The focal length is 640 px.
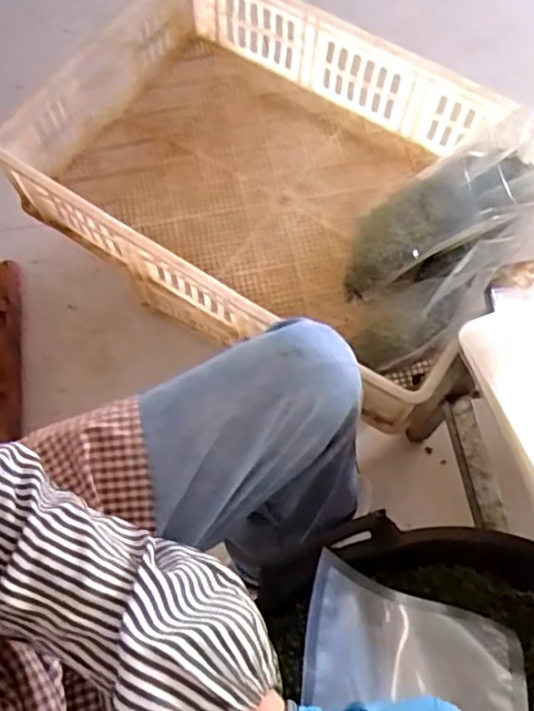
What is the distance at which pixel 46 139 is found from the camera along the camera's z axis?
0.814 metres

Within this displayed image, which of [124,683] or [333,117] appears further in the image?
[333,117]

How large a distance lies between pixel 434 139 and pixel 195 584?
70.8 cm

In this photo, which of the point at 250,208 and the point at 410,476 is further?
the point at 410,476

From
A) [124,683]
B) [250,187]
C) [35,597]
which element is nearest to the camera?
[124,683]

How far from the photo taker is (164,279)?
769 millimetres

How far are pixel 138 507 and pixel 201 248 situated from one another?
0.411 metres

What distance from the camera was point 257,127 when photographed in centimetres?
87.8

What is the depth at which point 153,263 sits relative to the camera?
2.457 feet

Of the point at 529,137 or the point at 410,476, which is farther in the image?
the point at 410,476

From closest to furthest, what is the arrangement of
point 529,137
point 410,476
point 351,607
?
point 351,607, point 529,137, point 410,476

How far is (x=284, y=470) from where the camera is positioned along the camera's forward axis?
51.7 cm

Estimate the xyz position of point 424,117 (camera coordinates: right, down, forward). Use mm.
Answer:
(207, -313, 859)

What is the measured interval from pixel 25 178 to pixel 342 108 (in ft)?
1.450

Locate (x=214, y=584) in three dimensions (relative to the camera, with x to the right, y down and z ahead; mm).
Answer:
(-31, 134, 374)

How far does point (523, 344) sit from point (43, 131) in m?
0.618

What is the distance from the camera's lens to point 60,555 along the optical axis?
0.357m

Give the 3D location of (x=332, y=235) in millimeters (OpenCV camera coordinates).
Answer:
(84, -155, 834)

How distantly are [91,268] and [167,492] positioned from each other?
620mm

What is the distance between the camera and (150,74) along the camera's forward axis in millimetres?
910

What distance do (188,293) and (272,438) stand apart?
12.80 inches

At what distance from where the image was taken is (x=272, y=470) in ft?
1.639

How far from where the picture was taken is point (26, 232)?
1.088m
